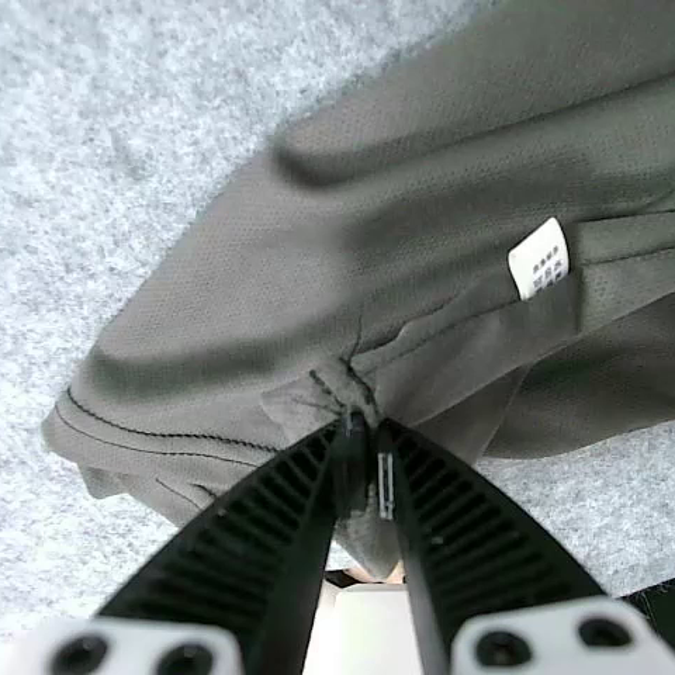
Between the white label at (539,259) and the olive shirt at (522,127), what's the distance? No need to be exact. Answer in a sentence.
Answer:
As the crow flies, the white label to the olive shirt is 3 cm.
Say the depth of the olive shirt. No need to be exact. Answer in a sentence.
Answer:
The estimated depth of the olive shirt from the camera is 15 cm.
